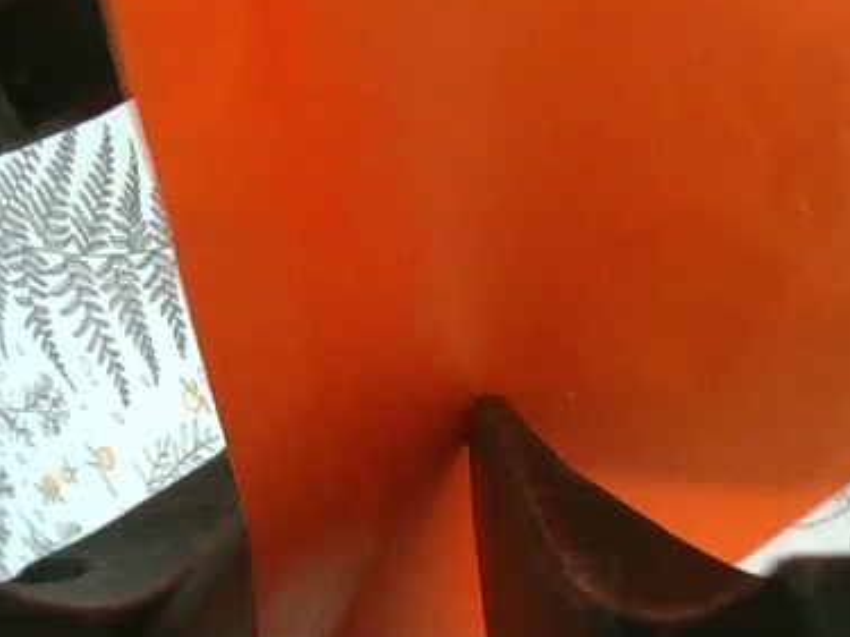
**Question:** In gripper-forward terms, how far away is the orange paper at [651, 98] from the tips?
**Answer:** 0.047 m in the pointing direction.

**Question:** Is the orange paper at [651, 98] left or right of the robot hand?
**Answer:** The answer is right.

